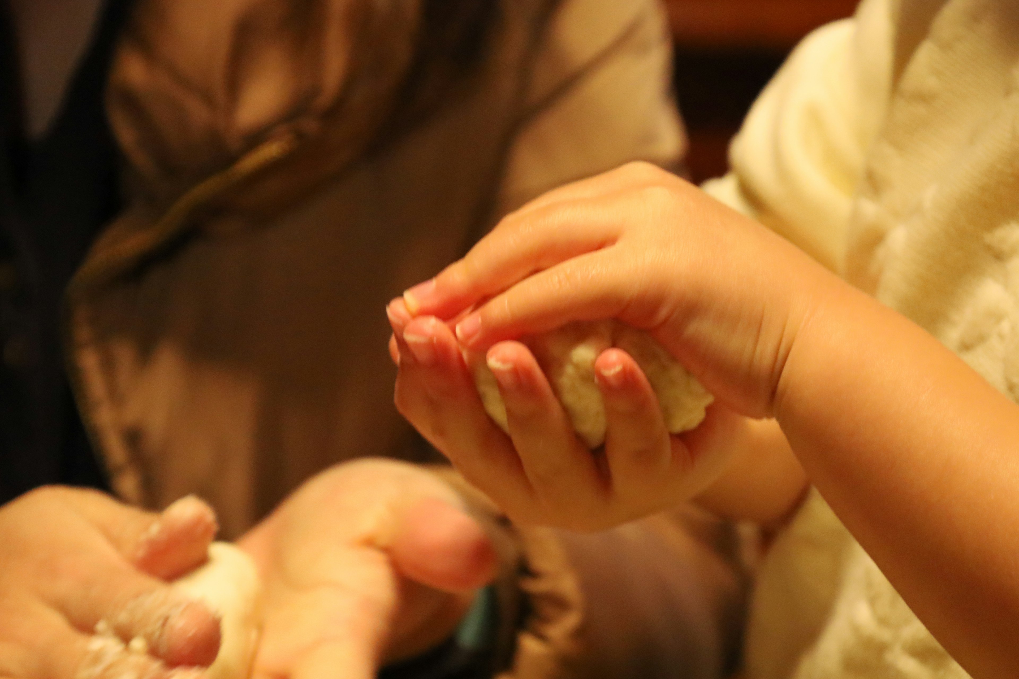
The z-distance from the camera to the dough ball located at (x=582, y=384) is 33.3 centimetres.
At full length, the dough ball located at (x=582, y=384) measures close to 6.2 centimetres.
